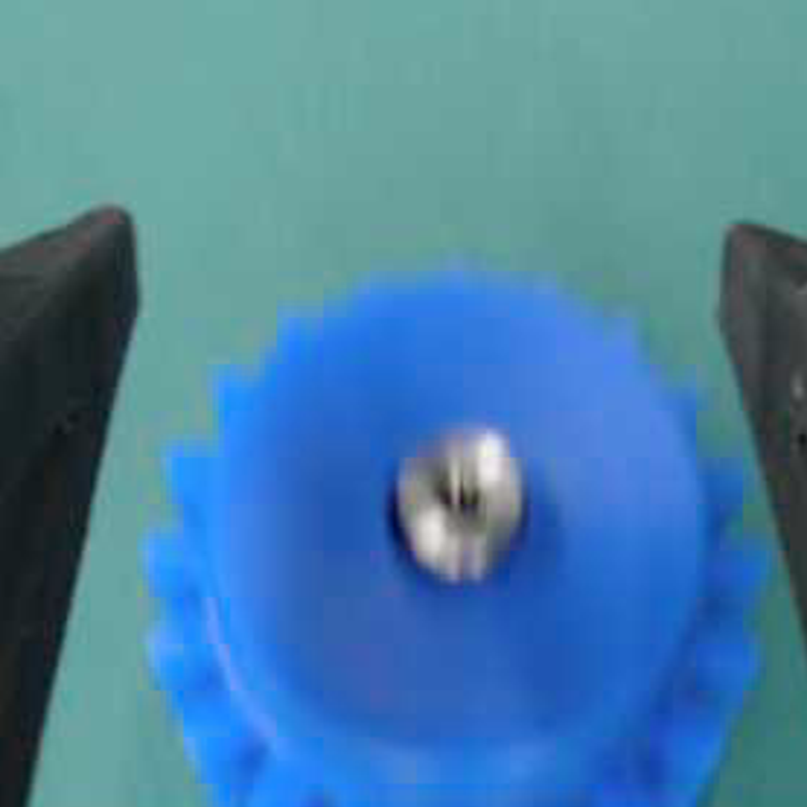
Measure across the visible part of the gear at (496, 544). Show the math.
Physical size: about 6.2 cm
Edge pixels: (150, 544), (747, 544)
Size in the image = 747 - 150 = 597 px
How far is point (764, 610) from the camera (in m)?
0.221
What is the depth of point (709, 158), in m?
0.249
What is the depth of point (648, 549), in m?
0.180
